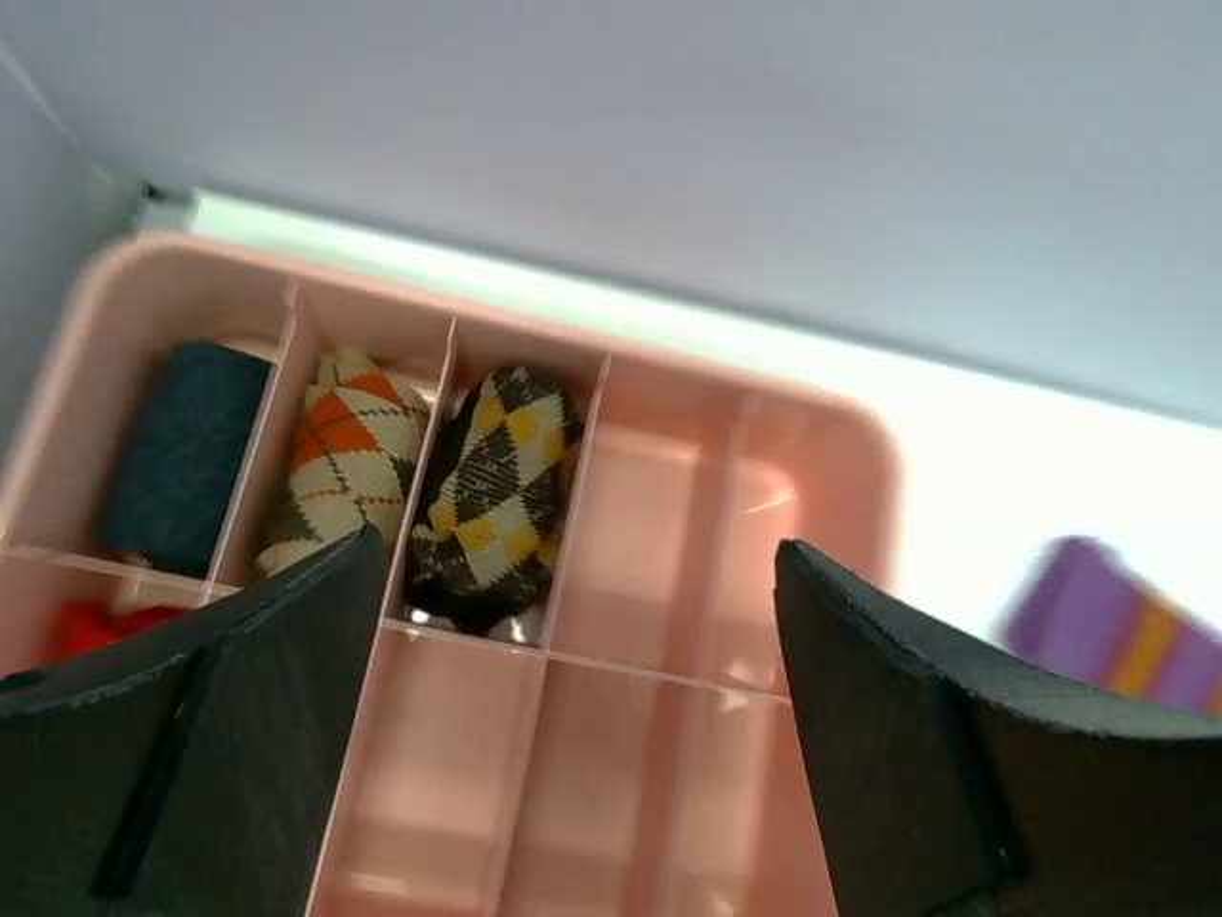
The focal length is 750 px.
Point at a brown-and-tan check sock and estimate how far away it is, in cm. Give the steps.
Pixel: (499, 490)
Edges: (465, 630), (521, 365)
Apparent span = sqrt((521 - 465)^2 + (630 - 365)^2) = 271 px
Real span: about 10.9 cm
Depth = focal length * real span / apparent span = 750 * 10.9 / 271 = 30.2 cm
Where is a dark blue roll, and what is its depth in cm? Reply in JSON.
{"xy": [182, 447], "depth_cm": 28.1}
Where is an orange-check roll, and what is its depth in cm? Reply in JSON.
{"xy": [344, 459], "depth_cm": 28.6}
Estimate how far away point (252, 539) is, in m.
0.28
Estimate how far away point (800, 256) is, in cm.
33.4
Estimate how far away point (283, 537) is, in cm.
27.4
